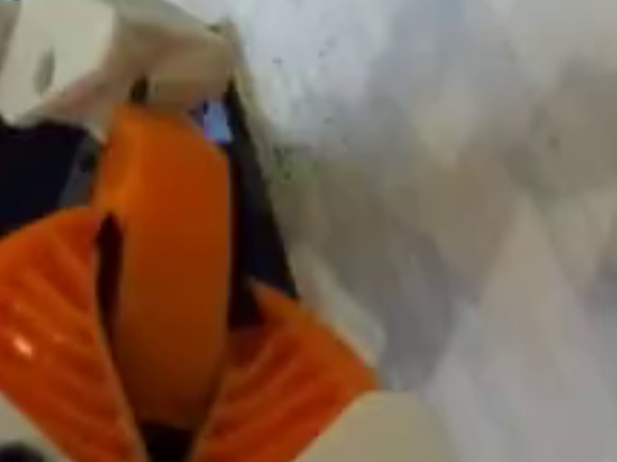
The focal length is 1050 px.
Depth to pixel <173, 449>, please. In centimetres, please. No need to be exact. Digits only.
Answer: 17
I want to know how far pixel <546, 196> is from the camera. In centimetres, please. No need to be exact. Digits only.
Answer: 34
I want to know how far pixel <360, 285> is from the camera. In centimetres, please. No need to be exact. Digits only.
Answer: 42
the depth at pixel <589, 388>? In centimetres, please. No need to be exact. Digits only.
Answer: 33
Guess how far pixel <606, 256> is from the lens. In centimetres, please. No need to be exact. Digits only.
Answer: 32
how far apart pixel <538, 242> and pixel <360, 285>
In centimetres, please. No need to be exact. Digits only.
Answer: 9
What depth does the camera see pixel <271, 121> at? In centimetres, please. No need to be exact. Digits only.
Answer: 48
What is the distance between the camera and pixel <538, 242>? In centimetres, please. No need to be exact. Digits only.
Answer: 34
